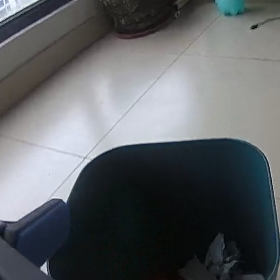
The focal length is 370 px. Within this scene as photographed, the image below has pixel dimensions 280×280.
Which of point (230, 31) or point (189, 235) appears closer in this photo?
point (189, 235)

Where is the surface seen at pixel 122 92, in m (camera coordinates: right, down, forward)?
(-0.060, -0.158, 1.219)

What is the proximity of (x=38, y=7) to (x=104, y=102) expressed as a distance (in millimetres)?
586

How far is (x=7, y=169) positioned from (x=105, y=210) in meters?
0.642

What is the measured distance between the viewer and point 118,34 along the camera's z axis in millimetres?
1660

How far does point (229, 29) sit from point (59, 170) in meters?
0.948

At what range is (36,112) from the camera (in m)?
1.242

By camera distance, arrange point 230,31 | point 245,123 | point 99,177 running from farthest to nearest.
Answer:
point 230,31
point 245,123
point 99,177

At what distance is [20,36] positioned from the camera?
4.334 feet

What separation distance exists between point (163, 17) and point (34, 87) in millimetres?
673

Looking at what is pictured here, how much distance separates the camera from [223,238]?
506mm

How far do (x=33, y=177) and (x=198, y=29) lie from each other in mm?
968

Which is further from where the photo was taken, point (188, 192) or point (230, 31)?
point (230, 31)

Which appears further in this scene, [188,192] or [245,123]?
[245,123]

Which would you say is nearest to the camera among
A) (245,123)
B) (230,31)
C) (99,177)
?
(99,177)

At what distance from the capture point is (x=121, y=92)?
1219mm

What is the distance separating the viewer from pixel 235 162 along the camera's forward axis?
0.441 meters

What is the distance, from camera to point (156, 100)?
44.56 inches

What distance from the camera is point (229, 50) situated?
51.02 inches

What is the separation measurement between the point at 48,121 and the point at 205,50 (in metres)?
0.628

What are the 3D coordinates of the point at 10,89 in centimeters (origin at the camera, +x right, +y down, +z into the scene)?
(-48.9, -18.3, 131.3)

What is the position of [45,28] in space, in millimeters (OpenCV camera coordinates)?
(-392, -444, 1416)

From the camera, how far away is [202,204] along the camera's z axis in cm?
49.7
